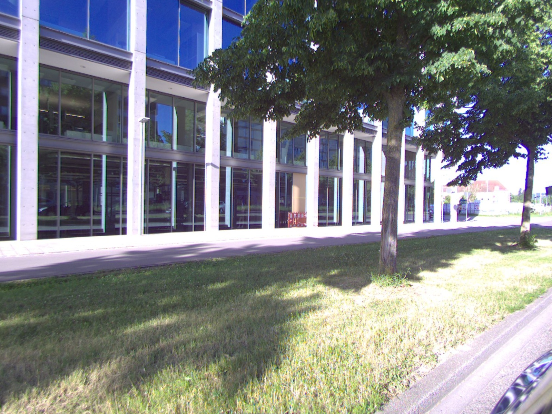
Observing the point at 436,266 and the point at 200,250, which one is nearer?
the point at 436,266

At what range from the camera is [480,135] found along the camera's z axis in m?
13.5

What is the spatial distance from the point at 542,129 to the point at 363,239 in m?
7.38

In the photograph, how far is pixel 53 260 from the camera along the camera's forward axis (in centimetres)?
796

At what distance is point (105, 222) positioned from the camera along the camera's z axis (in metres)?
16.2

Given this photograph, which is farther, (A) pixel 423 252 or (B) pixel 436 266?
(A) pixel 423 252

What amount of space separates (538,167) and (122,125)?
55.8 feet

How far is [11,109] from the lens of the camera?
13.6 meters

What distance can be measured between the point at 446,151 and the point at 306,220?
10.5 metres

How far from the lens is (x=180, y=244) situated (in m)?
11.3

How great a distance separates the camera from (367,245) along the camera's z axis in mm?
11503

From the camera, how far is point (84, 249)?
31.9 ft

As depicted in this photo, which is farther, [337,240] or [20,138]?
[337,240]

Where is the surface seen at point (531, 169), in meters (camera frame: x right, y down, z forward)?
(9.59, -1.36, 13.44)

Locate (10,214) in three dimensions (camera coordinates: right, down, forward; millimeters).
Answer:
(-10932, 299, 13528)

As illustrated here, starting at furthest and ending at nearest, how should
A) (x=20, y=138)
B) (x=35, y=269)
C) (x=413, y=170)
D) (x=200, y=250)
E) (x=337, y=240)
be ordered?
(x=413, y=170) > (x=337, y=240) > (x=20, y=138) > (x=200, y=250) > (x=35, y=269)

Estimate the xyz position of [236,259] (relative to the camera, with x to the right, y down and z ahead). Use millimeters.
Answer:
(-1081, 1373, 9324)

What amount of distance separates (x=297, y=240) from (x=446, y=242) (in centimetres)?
602

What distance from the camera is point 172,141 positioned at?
1682 centimetres

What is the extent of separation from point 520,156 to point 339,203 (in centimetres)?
1210

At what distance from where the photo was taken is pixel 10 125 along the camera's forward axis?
12.3m

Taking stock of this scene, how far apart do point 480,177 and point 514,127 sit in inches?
112

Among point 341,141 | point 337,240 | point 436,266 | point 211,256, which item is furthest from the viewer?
point 341,141
